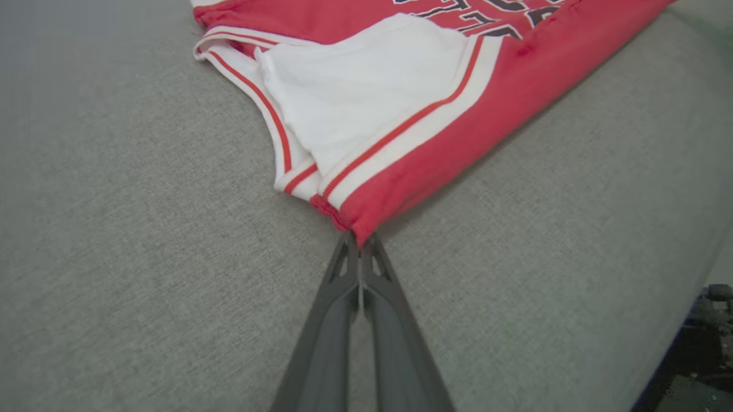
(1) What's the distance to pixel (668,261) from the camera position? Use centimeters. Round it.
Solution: Around 13 cm.
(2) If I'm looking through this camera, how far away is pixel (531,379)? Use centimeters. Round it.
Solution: Around 11 cm.
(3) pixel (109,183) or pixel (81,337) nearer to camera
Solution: Pixel (81,337).
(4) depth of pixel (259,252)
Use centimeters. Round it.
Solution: Around 12 cm.
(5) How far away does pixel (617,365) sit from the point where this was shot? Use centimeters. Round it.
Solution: Around 11 cm.
